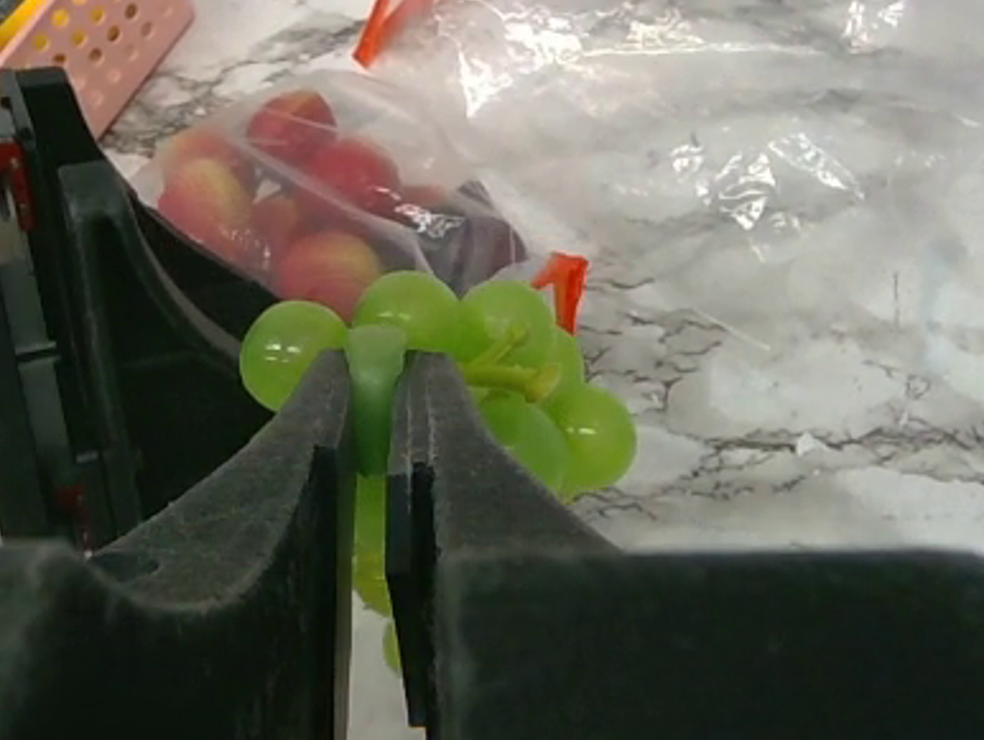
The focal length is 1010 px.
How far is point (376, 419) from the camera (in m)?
0.125
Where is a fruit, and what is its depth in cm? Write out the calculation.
Position in the image: (289, 330)
Edges: (246, 386), (325, 306)
Apparent size = sqrt((325 - 246)^2 + (386 - 306)^2) = 112 px
Physical size: about 1.8 cm
Depth = focal length * physical size / apparent size = 1010 * 1.8 / 112 = 16.2 cm
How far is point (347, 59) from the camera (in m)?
0.500
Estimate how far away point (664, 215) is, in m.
0.411
